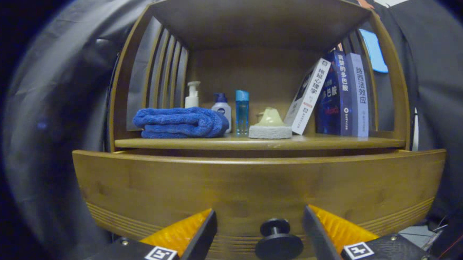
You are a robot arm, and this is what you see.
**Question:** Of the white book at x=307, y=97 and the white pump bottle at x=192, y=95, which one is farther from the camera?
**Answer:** The white pump bottle.

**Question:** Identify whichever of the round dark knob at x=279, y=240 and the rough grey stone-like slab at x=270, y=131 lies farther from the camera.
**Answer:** The rough grey stone-like slab.

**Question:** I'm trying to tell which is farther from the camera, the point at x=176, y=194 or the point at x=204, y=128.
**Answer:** The point at x=204, y=128.

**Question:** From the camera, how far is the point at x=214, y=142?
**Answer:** 9.5 inches.

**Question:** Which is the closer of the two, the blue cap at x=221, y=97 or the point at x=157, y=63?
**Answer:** The point at x=157, y=63.

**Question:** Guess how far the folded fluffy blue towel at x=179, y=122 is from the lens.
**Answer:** 11.7 inches.

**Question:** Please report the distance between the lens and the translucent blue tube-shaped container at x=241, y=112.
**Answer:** 19.6 inches.

